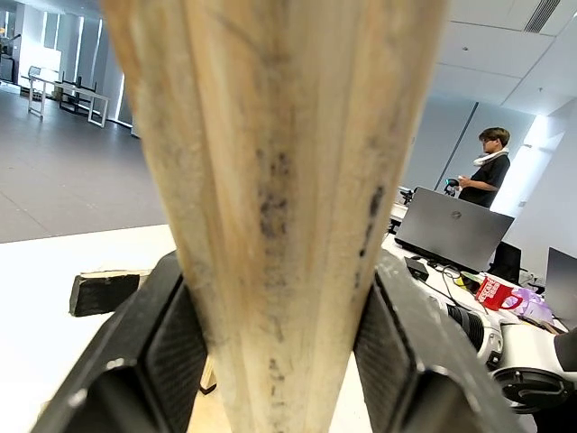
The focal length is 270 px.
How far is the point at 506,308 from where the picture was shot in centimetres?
82.9

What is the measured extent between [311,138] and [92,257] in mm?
515

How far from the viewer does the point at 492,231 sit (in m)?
1.00

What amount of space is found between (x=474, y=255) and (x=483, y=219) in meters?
0.14

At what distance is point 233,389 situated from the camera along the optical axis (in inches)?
3.23

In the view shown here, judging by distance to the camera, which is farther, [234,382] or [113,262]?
[113,262]

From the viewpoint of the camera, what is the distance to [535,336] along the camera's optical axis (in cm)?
29.8

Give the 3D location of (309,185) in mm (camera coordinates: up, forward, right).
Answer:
(8, 47, 4)

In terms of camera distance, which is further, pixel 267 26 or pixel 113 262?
pixel 113 262

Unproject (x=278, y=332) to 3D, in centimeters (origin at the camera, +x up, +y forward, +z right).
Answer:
(-2.4, 6.5, -0.3)

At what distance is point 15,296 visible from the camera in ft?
1.06

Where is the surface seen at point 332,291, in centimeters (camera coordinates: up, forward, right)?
(-1.4, 6.1, 1.0)

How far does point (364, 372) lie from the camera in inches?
2.84

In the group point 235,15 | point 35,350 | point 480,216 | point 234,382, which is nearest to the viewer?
point 235,15

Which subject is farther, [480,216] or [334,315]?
[480,216]

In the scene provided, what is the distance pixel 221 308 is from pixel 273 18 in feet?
0.18

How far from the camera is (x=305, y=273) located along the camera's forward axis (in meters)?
0.06

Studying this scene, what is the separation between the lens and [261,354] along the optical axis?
71 mm

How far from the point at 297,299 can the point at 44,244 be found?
0.53m

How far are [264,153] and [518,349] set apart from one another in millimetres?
376

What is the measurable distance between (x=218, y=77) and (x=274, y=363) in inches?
2.60

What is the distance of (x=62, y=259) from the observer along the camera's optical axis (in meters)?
0.41

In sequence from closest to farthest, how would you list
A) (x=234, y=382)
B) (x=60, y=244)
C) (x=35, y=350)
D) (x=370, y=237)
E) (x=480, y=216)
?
(x=370, y=237)
(x=234, y=382)
(x=35, y=350)
(x=60, y=244)
(x=480, y=216)
